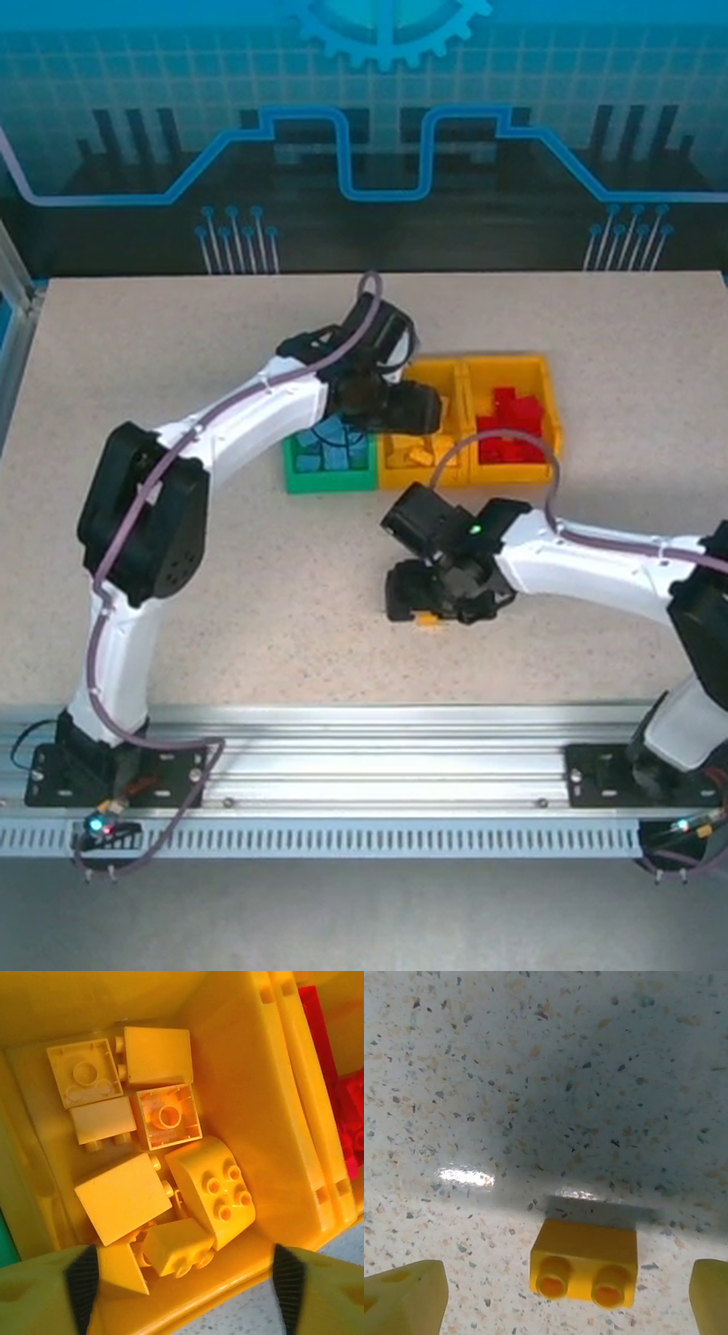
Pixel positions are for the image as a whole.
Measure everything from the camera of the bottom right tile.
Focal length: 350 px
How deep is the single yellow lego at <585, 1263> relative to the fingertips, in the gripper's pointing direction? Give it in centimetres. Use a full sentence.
Projected onto the approach axis, the distance from the fingertips to the single yellow lego at <585, 1263> comes to 0.7 centimetres.

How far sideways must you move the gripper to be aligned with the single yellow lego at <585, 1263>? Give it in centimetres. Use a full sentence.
The TCP must translate sideways to align with the single yellow lego at <585, 1263>, by 0.5 centimetres right.

